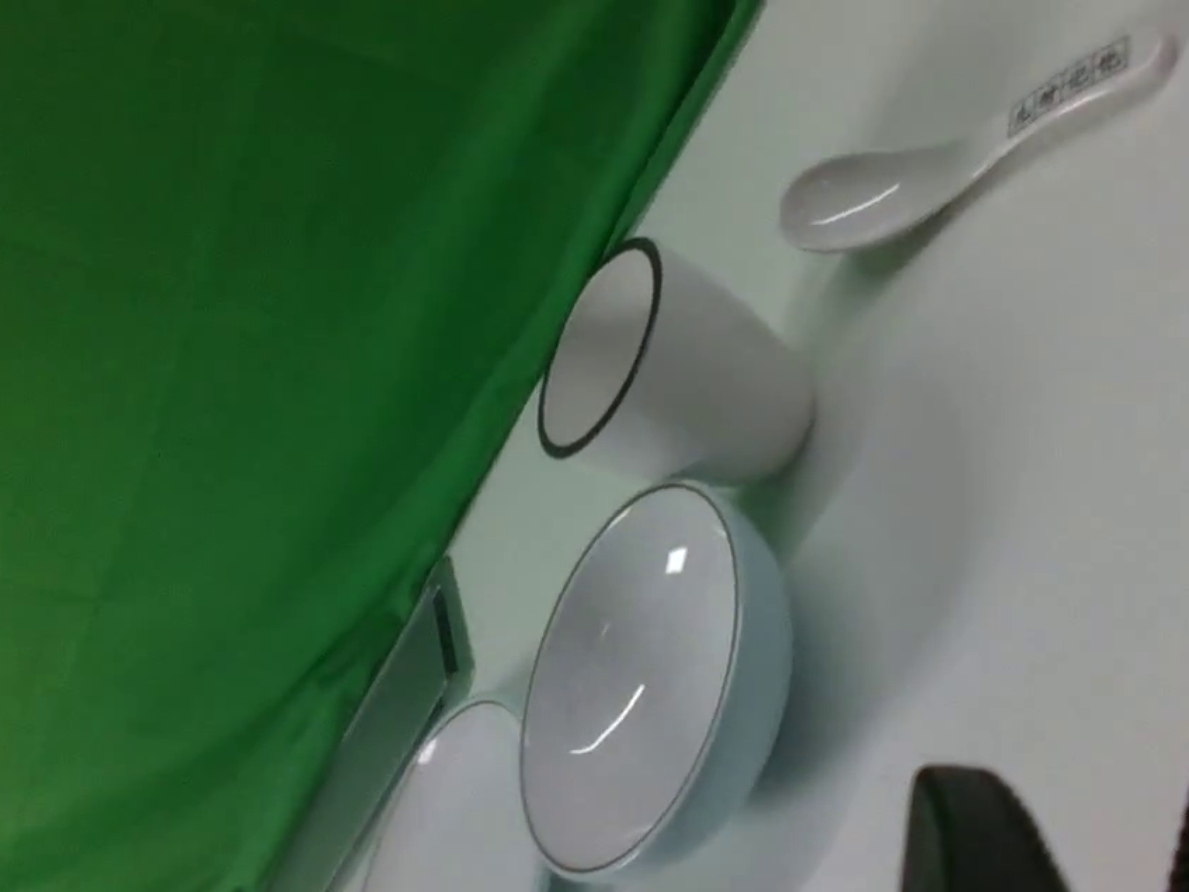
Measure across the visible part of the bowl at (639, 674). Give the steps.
Actual size ~ 11.8 cm
Edges: (609, 882), (708, 487)
Size in pixels = sqrt((708 - 609)**2 + (882 - 487)**2) = 407 px
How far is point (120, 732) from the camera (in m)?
0.749
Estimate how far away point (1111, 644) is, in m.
0.291
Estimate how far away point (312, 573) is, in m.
0.718
